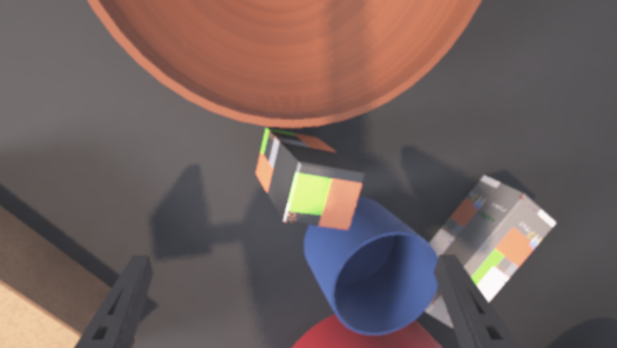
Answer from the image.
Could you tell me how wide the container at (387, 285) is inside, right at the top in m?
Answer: 0.051 m
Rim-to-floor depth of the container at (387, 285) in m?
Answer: 0.041 m
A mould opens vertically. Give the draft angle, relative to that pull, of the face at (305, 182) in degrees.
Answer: 90°
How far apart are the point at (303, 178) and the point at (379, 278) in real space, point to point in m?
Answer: 0.111 m
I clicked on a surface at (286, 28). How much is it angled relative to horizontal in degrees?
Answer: 25°
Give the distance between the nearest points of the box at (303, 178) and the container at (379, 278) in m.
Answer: 0.018 m
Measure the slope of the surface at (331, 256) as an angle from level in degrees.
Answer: 89°
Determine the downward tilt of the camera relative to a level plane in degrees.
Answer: 65°
